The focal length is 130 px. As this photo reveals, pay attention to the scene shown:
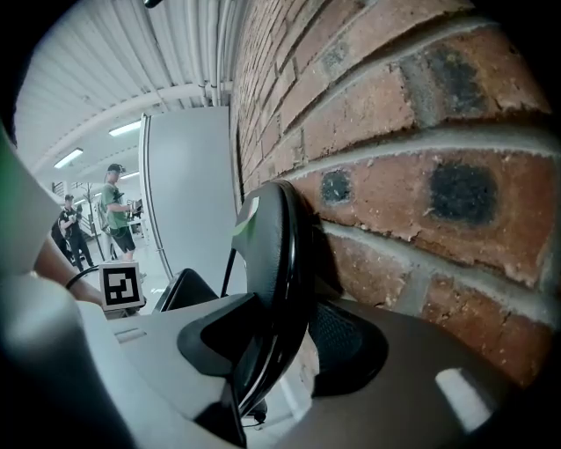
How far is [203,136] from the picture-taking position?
621mm

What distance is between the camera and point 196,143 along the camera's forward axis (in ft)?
2.019

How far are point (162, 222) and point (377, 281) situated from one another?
92.5cm

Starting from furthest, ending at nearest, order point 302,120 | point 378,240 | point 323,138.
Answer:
point 302,120, point 323,138, point 378,240

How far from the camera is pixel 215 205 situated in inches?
28.49

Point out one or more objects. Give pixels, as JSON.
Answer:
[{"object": "backrest", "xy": [272, 236]}]

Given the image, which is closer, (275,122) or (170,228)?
(275,122)

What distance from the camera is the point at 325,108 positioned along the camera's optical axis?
9.3cm

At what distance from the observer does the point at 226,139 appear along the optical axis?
26.51 inches

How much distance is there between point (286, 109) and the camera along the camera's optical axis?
156 mm

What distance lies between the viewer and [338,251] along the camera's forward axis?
10.9 cm

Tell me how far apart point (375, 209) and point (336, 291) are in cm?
9.6

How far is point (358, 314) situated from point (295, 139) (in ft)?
0.599

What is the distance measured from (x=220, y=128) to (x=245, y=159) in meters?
0.336

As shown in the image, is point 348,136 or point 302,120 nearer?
point 348,136

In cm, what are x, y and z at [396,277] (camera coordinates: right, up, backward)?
(7.0, -3.1, -6.1)

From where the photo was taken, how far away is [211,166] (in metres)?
0.674

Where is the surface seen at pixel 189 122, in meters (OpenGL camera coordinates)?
(-0.518, 0.587, -0.572)
